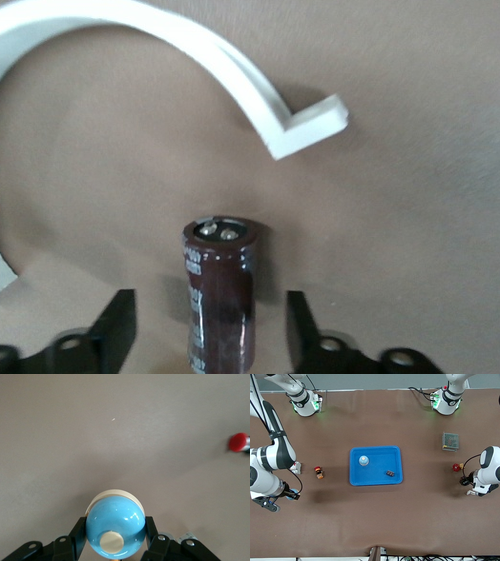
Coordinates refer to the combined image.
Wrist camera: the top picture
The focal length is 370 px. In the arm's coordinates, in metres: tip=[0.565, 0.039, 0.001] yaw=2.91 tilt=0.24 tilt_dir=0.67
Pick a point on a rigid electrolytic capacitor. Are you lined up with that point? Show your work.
Rigid electrolytic capacitor: at (220, 298)
Spot straight below the gripper: (209, 319)
Error right in the image: about 0.009 m
Error up in the image: about 0.024 m
Image right, in the arm's axes = (cos(yaw), sin(yaw)) = (cos(2.91), sin(2.91)) = (-0.973, 0.230)
Image up, in the arm's axes = (-sin(yaw), cos(yaw)) = (-0.230, -0.973)
Move = error right * image right + error up * image up = 0.009 * (-0.973, 0.230) + 0.024 * (-0.230, -0.973) = (-0.014, -0.021) m
New position = tip + move = (0.565, 0.039) + (-0.014, -0.021) = (0.551, 0.018) m
Length of the move = sqrt((-0.014)^2 + (-0.021)^2) = 0.025 m
Lined up (within 0.02 m)? 0.025 >= 0.02, so no
